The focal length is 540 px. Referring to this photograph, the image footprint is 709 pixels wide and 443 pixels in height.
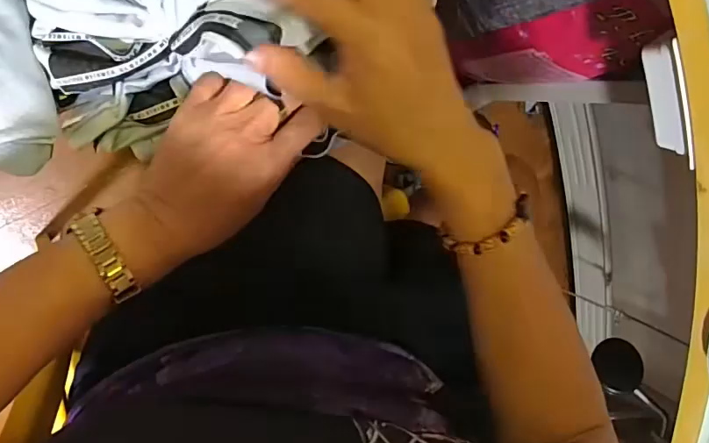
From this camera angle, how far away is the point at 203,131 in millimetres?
295

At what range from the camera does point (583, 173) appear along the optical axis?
3.383 feet

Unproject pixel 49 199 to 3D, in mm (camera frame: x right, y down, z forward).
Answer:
(-492, -34, 772)

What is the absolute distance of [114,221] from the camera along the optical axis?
0.928 ft

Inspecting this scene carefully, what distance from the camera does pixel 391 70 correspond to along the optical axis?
246 mm

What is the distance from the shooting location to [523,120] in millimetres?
1185

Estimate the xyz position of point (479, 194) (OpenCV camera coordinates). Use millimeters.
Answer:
(66, -13, 274)

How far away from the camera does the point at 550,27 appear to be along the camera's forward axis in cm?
65.8

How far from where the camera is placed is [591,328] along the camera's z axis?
45.76 inches

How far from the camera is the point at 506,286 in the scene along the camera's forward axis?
11.29 inches

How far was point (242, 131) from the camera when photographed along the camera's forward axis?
29.8 centimetres

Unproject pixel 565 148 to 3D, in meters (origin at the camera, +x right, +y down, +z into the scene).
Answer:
(0.450, -0.139, 1.052)
